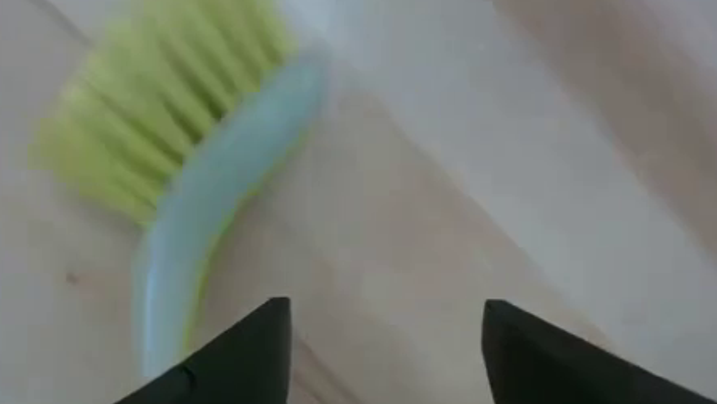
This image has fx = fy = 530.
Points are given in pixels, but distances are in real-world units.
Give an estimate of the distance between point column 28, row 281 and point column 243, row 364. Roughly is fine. 106 millimetres
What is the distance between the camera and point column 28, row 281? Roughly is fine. 145 millimetres
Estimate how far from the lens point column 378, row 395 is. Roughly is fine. 196 millimetres
